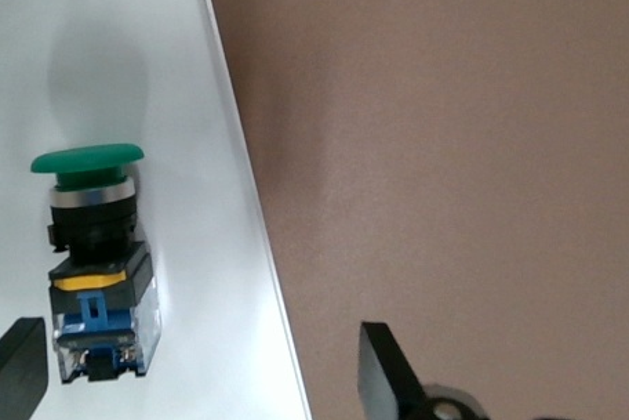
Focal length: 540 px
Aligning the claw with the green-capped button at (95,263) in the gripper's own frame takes 3.9 cm to the left and 1.6 cm up.
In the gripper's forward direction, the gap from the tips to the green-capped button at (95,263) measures 2.0 cm.
